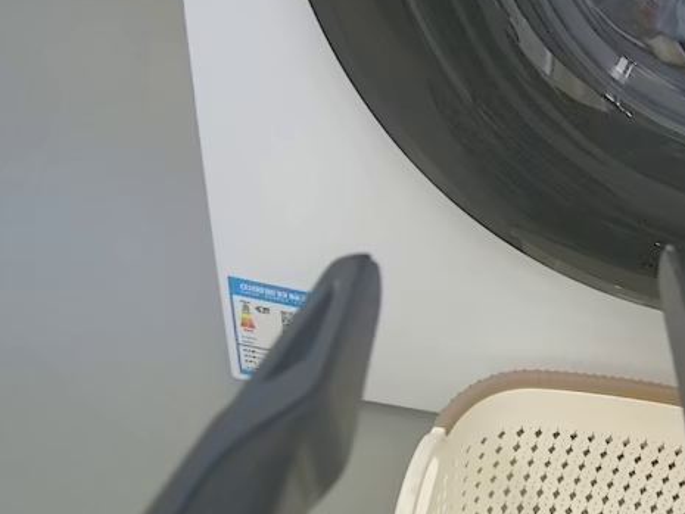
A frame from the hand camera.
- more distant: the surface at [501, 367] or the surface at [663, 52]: The surface at [501, 367].
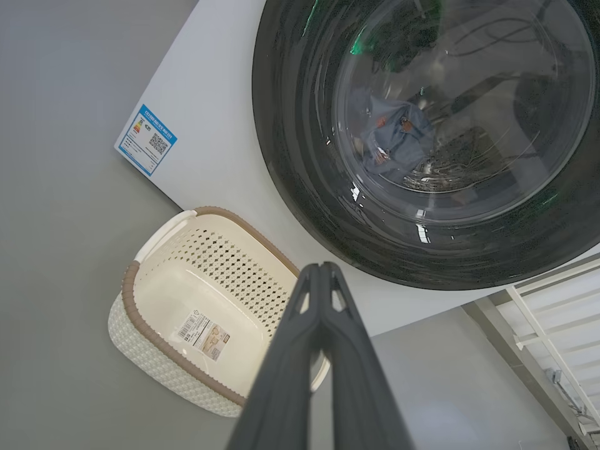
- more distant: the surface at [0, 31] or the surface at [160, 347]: The surface at [0, 31].
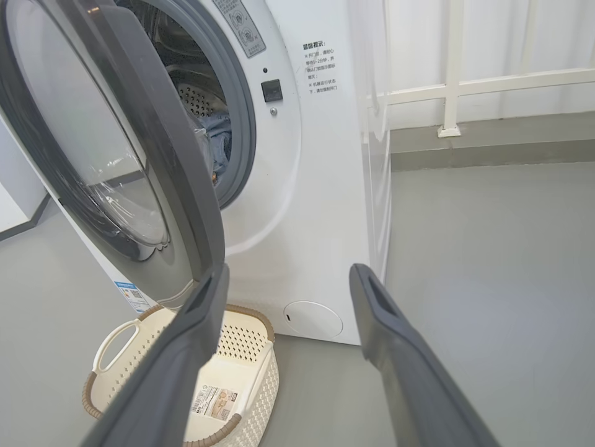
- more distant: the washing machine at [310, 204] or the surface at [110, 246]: The surface at [110, 246].
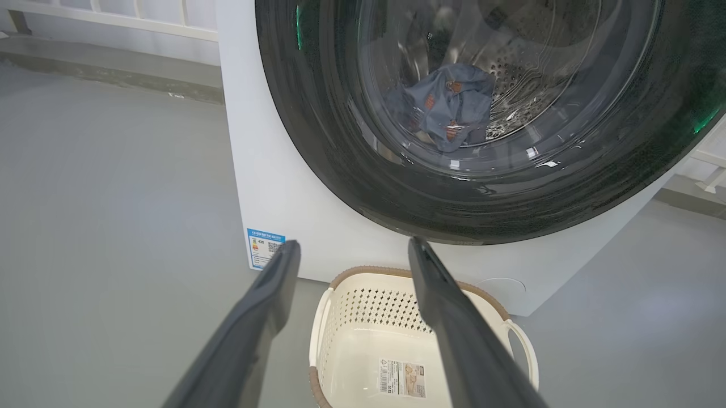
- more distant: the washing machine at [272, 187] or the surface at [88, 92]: The surface at [88, 92].
